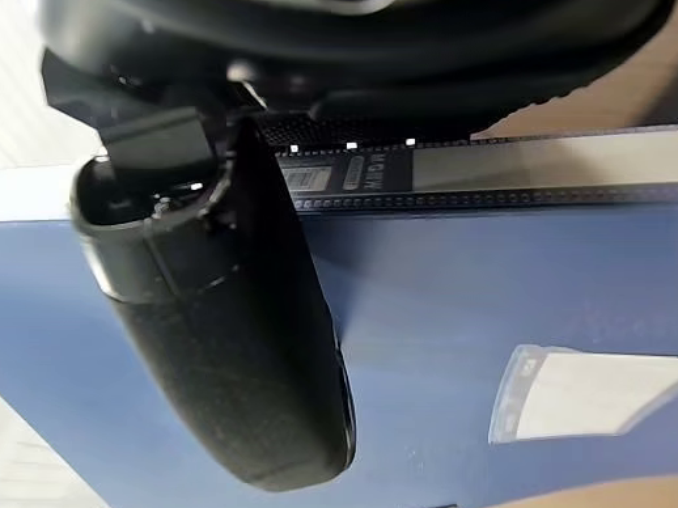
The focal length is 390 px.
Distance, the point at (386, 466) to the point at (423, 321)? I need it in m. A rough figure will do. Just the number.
0.09

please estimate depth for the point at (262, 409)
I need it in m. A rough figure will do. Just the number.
0.08

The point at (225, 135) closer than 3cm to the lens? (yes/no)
No

